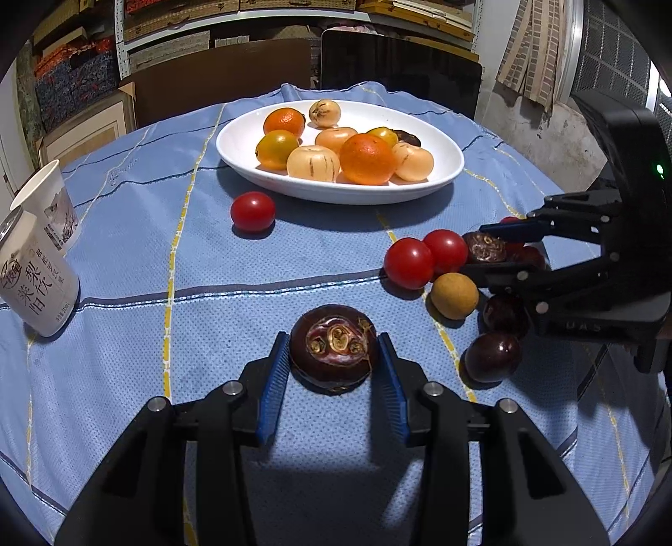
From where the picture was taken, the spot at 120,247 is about 162mm away.
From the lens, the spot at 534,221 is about 139mm away.
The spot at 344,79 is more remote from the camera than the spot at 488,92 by 1281mm.
